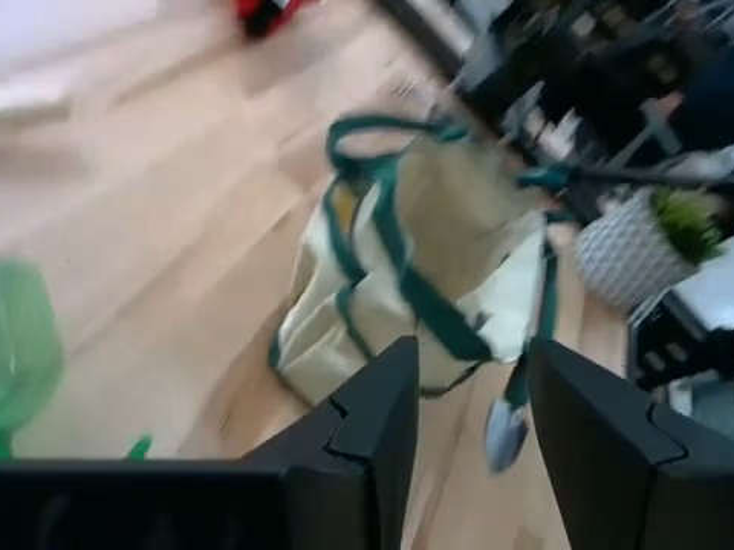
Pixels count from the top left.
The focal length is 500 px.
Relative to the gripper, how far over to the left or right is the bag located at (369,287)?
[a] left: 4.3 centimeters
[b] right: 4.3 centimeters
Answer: a
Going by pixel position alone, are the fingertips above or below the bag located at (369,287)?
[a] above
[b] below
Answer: b
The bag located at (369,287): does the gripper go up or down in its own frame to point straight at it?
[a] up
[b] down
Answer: b
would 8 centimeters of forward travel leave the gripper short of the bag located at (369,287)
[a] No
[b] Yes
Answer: b
